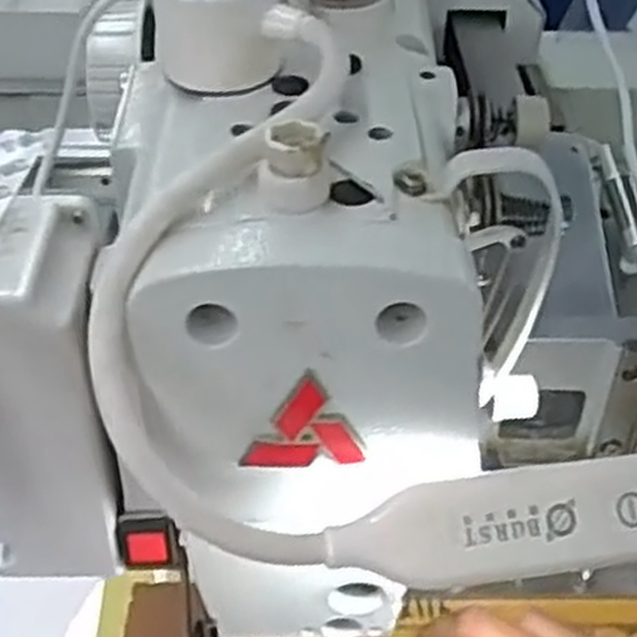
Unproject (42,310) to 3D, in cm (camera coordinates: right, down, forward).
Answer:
(-7.2, -0.2, 25.9)

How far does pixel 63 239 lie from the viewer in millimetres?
276

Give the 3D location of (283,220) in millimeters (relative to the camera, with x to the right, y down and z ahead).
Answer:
(-9, -26, 262)

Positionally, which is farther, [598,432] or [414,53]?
[598,432]

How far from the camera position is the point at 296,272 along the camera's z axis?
253 mm

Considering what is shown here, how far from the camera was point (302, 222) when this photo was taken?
0.858 ft

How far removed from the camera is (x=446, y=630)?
16.16 inches

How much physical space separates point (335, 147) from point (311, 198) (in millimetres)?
30

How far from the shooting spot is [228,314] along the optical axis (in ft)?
0.849

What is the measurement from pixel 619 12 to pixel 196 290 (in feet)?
3.034

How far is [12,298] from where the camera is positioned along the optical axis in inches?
10.06

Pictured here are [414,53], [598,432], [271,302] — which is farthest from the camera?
[598,432]

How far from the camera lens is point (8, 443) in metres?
0.288

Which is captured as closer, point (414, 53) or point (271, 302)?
point (271, 302)

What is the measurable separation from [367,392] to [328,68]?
96 millimetres

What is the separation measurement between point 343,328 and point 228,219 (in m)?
0.043

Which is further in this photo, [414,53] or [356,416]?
[414,53]

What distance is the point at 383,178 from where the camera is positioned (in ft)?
0.902

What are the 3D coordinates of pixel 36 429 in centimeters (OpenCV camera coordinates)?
(-8.1, 3.2, 28.4)

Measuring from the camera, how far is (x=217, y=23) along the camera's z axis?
300 mm

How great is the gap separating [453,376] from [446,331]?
16 millimetres

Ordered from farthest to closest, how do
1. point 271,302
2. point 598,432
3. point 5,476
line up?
point 598,432, point 5,476, point 271,302

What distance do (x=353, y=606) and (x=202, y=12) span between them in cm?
21.1
